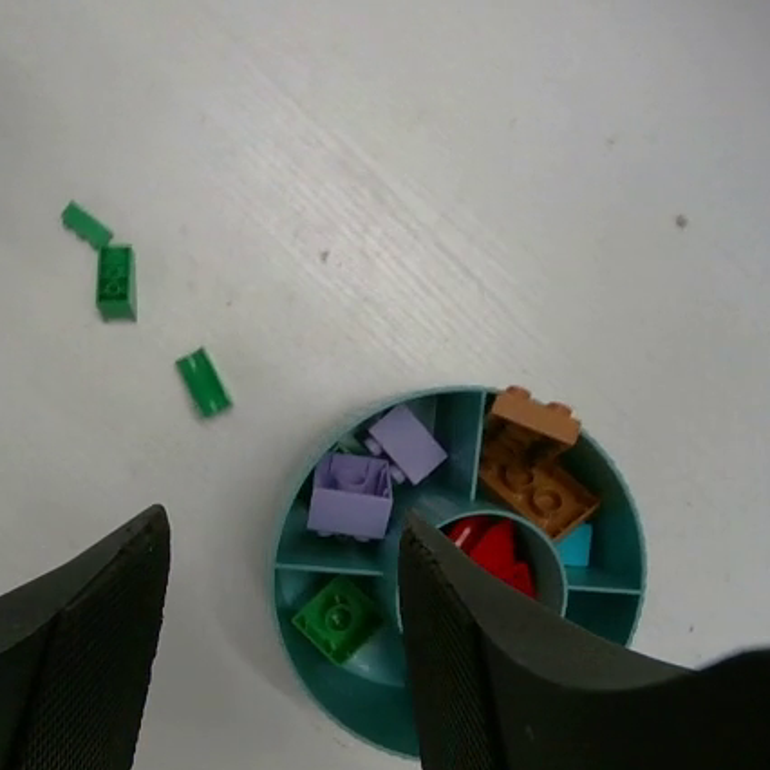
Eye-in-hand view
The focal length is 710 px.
Prompt: Once the picture is given a quarter turn to the left, is the brown lego at 541,492 positioned lower or higher than the purple lego at 353,483?
Response: Higher

Prompt: If a robot asked for the item further left, in the camera's view, chose wrongly, which did it take, the brown lego at 541,492 or the green brick at 116,261?
Response: The brown lego

Prompt: If a laser pointer held at the small green lego at 340,619 put its dot on the green brick at 116,261, in which direction across the image was it shining, left or right?
Response: Left

Prompt: Sweeping your gaze up the frame from its lower edge, which would you notice first, the brown lego at 541,492 or the small green lego at 340,619?
Response: The small green lego

